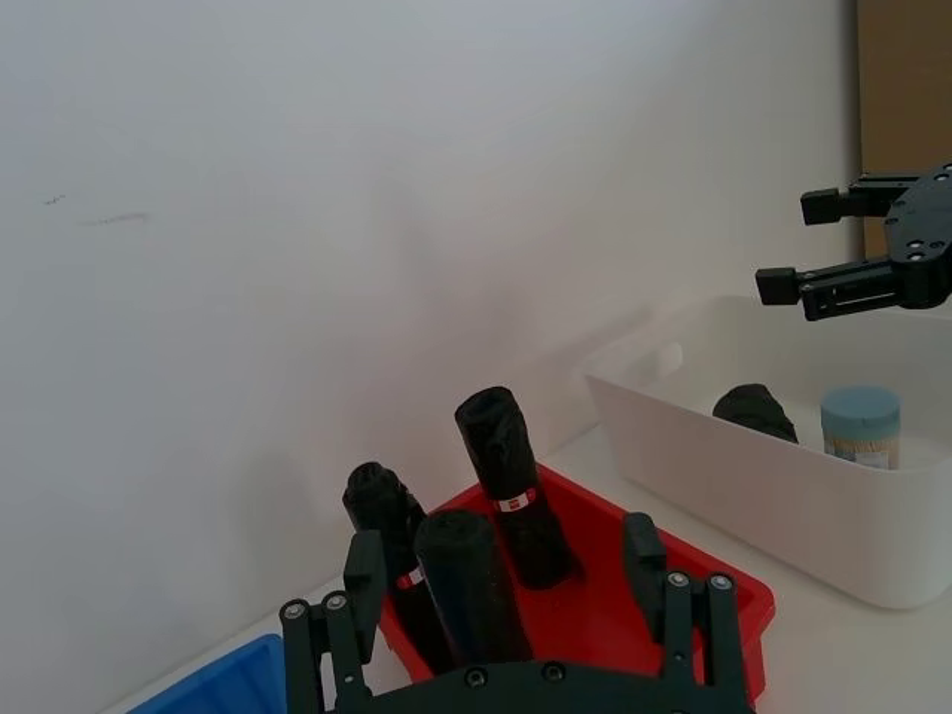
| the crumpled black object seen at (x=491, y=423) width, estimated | 4 cm |
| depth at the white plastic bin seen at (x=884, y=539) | 33 cm |
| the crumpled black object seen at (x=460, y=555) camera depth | 28 cm |
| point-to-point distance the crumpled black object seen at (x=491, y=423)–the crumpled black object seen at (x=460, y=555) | 13 cm |
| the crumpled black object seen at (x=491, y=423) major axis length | 16 cm |
